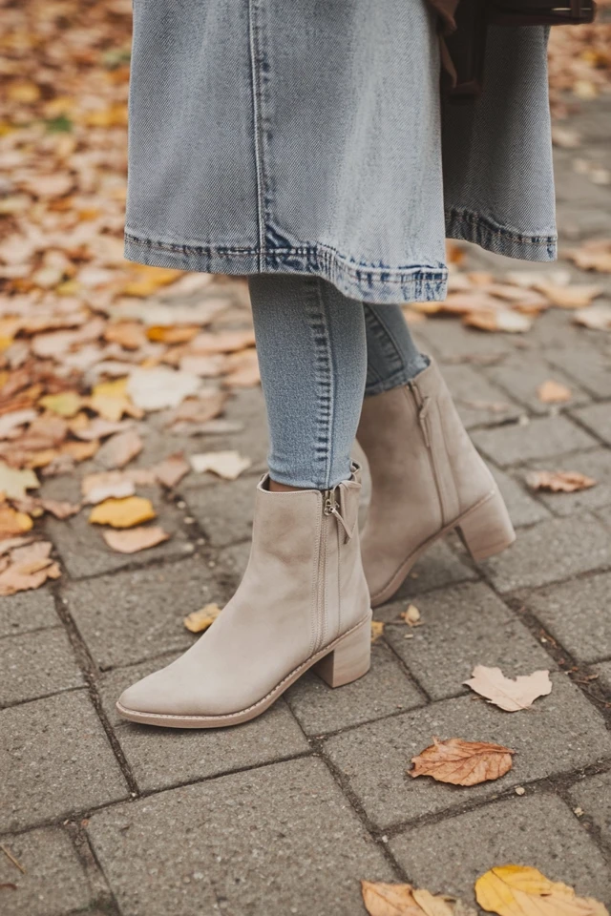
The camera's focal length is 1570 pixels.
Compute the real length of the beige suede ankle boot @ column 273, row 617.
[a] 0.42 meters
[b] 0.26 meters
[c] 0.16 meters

b

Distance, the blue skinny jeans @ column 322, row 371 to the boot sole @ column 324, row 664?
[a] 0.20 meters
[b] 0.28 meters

b

